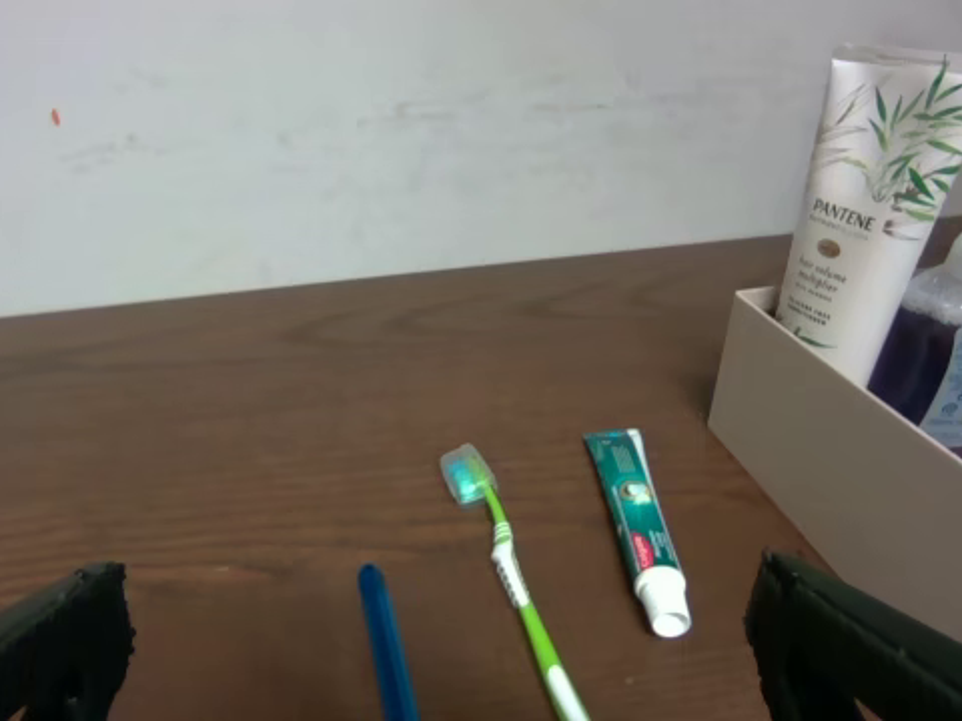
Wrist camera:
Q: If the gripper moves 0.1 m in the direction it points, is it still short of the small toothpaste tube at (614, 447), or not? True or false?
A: True
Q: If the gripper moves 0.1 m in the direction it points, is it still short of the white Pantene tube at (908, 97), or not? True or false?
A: True
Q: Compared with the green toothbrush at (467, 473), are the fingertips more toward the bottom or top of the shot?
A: Bottom
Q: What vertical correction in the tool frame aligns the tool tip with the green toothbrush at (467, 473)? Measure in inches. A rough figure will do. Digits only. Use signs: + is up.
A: -6
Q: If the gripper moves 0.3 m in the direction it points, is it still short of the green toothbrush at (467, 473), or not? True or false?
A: False
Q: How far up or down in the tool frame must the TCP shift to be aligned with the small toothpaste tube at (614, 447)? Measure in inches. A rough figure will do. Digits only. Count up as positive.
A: -5
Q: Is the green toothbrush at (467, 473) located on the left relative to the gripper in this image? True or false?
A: False
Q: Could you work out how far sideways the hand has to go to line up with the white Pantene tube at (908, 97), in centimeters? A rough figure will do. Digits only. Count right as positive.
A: 19
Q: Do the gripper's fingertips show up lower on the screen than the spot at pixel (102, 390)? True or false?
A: True
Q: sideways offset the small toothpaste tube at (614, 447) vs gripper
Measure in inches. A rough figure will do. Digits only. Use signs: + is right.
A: 4
